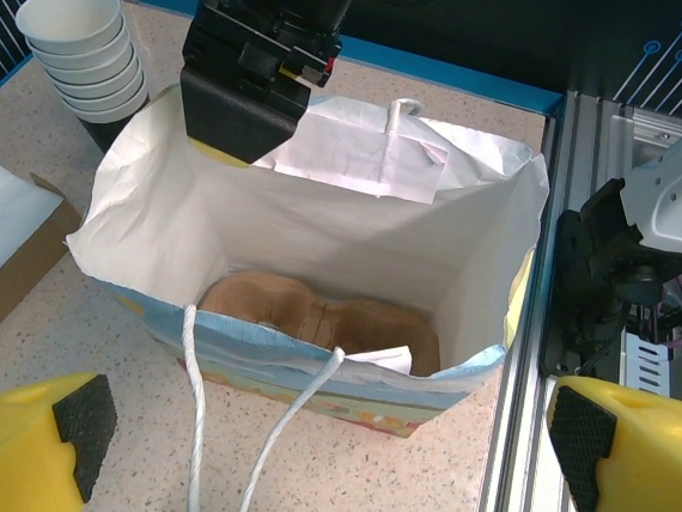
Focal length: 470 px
how far is the brown carrier at (x=321, y=312) away from the gripper tips 0.35 meters
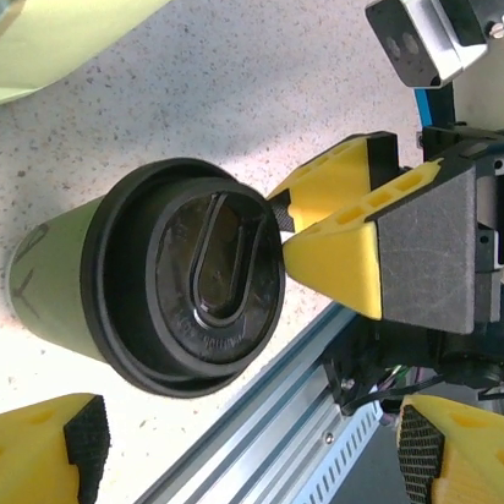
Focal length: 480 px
how far is the coffee cup at (x=173, y=280) away from the gripper tips 0.07 meters
